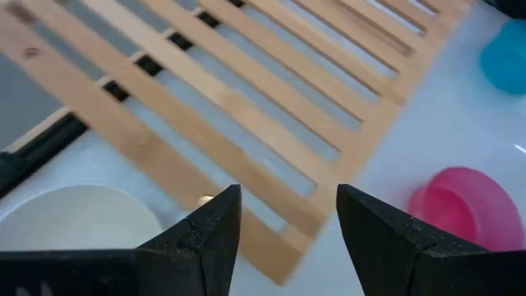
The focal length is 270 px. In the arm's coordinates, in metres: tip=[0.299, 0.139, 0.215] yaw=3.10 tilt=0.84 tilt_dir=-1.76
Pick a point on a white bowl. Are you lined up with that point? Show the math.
White bowl: at (74, 221)
Going straight down, the gripper lands at: (271, 219)
Gap right in the picture ≈ -0.171 m
Gap up in the picture ≈ 0.023 m
Picture right, in the arm's axes = (cos(yaw), sin(yaw)) = (cos(3.10), sin(3.10)) = (-0.999, 0.042)
Picture up, in the arm's axes = (-sin(yaw), cos(yaw)) = (-0.042, -0.999)
Move = gap right * picture right + gap up * picture up = -0.171 * (-0.999, 0.042) + 0.023 * (-0.042, -0.999) = (0.170, -0.030) m
New position = tip + move = (0.299, 0.139) + (0.170, -0.030) = (0.469, 0.109) m
Distance to move = sqrt(0.170^2 + (-0.030)^2) = 0.173 m
Lined up (within 0.02 m)? 0.173 >= 0.02, so no
